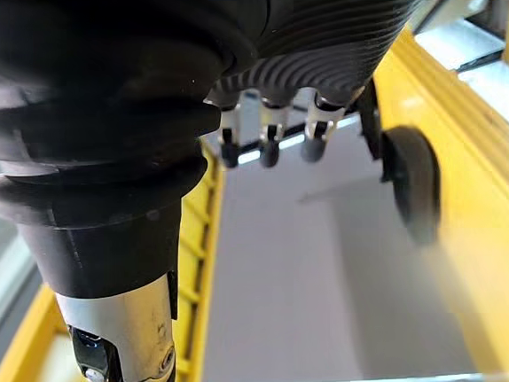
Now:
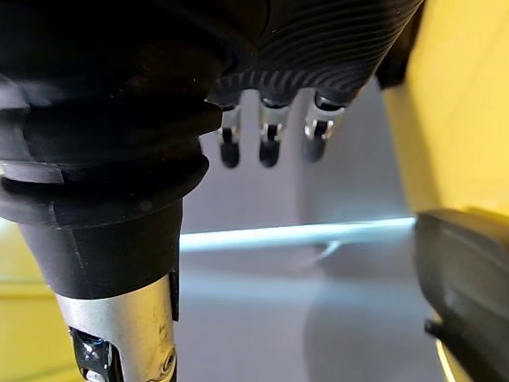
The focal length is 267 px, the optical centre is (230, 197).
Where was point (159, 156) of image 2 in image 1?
on the gripper
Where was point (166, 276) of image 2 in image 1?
on the gripper
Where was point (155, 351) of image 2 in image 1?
on the gripper
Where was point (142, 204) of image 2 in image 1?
on the gripper
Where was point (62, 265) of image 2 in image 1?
on the gripper
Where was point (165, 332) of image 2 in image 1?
on the gripper
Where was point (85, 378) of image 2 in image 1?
on the gripper
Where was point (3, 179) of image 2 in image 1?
on the gripper
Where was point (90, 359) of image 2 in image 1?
on the gripper
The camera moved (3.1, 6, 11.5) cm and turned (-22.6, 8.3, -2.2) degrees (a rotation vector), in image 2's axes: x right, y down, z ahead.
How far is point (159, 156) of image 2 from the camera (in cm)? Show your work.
Match in image 1: it moves with the camera, so can't triangulate
Depth by eye ≈ 6.8 cm
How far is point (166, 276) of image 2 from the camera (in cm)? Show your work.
Match in image 1: it moves with the camera, so can't triangulate
Depth by eye ≈ 8.3 cm
